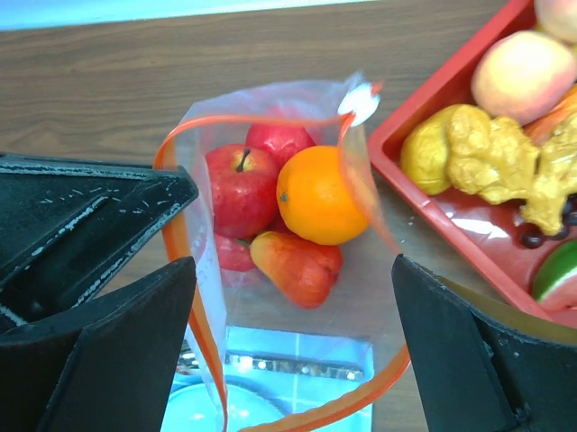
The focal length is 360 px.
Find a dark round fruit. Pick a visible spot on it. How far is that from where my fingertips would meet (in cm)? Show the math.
Where the fingertips would meet: pixel (292, 264), depth ≈ 14.9 cm
Dark round fruit: pixel (532, 238), depth ≈ 32.4 cm
Forward = object depth − fingertip depth = 32.4 − 14.9 = 17.5 cm
Right of the fingertips ≈ 22.0 cm
Down from the fingertips ≈ -0.3 cm
Distance = √(forward² + right² + down²) = √(17.5² + 22.0² + (-0.3)²) = 28.1 cm
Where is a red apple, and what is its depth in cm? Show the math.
Pixel: (243, 173)
Edge pixels: (240, 144), (250, 236)
Apparent span = √((250 − 240)² + (236 − 144)²) = 93 px
Real span ≈ 7.9 cm
Depth = focal length × real span ÷ apparent span = 360 × 7.9 ÷ 93 = 30.6 cm
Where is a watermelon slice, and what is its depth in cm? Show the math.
Pixel: (554, 288)
Edge pixels: (554, 250), (554, 310)
Apparent span = 310 − 250 = 60 px
Real span ≈ 5.5 cm
Depth = focal length × real span ÷ apparent span = 360 × 5.5 ÷ 60 = 33.0 cm
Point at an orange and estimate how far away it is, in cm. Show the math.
Pixel: (319, 211)
Edge pixels: (296, 153), (336, 244)
Apparent span = √((336 − 296)² + (244 − 153)²) = 99 px
Real span ≈ 7.3 cm
Depth = focal length × real span ÷ apparent span = 360 × 7.3 ÷ 99 = 26.5 cm
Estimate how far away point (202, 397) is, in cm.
38.5
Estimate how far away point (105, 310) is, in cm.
8.9
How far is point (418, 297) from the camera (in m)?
0.117
